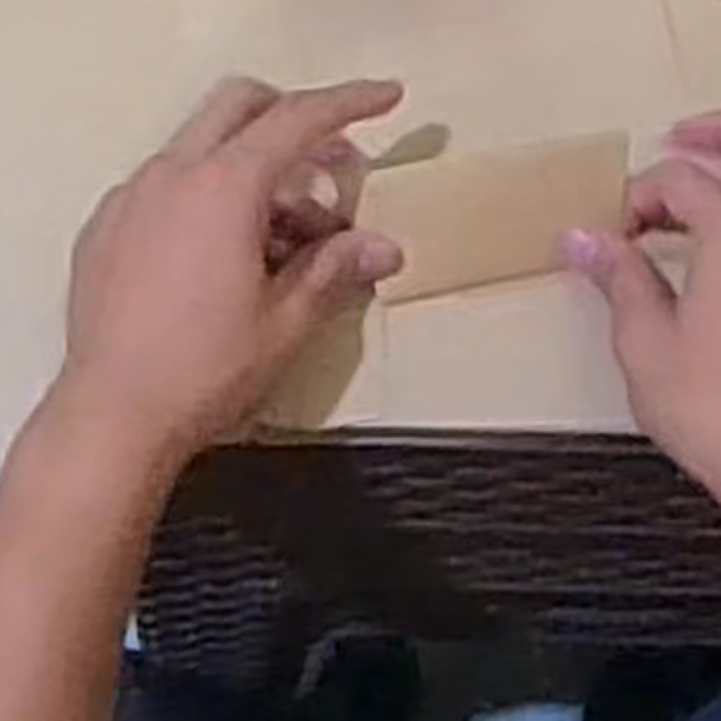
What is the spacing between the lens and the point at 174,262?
497 millimetres

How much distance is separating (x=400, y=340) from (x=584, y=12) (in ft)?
0.550

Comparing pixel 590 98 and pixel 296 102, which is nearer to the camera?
pixel 296 102

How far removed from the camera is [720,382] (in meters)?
0.517

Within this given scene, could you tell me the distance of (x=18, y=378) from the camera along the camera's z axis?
22.37 inches

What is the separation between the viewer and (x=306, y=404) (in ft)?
1.840

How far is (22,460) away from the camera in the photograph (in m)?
0.488

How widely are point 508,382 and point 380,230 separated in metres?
0.073

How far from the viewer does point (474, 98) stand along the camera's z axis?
62.0 cm

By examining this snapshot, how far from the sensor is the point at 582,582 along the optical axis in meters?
0.687

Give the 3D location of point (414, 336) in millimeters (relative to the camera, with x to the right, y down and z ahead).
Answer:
(20, -9, 576)

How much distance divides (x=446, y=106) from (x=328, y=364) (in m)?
0.120

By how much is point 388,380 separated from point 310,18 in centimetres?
15.2

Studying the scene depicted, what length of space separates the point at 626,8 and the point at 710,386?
195 millimetres

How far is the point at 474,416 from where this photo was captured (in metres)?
0.570

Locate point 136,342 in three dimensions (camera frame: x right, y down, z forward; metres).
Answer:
(-0.069, -0.006, 0.491)

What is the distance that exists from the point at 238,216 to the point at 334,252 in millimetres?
55

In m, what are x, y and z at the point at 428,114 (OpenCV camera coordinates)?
(0.026, -0.096, 0.614)

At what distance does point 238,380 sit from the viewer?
1.666 feet
